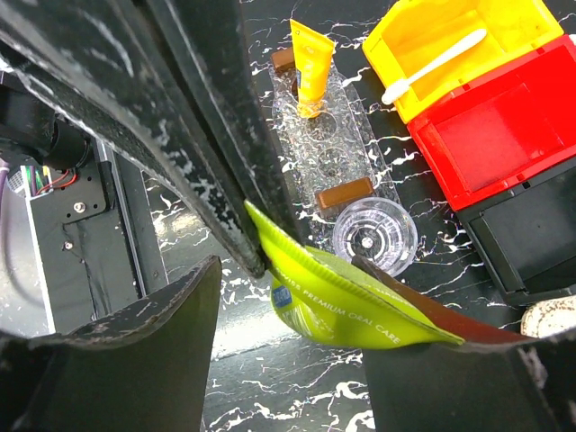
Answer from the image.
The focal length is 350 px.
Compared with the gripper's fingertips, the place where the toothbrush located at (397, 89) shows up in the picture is higher.
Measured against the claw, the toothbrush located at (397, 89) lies right.
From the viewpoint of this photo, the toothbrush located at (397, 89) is 41cm away.
